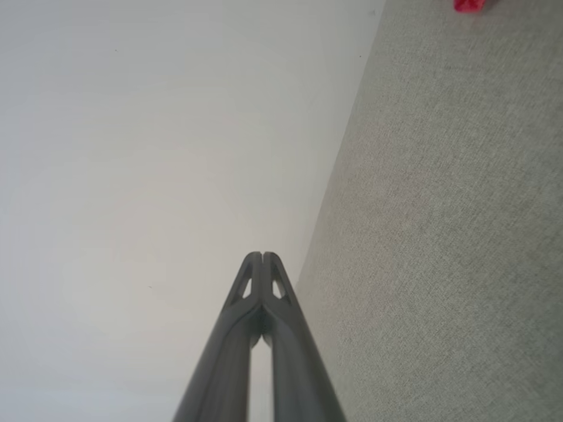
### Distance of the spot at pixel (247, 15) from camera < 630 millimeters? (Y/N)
Y

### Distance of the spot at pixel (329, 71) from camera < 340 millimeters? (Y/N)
N

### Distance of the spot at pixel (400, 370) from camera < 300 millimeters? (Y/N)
Y

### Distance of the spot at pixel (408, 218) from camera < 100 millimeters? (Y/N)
N

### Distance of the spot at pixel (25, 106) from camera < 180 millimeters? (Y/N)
N

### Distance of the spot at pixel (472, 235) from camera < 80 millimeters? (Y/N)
N

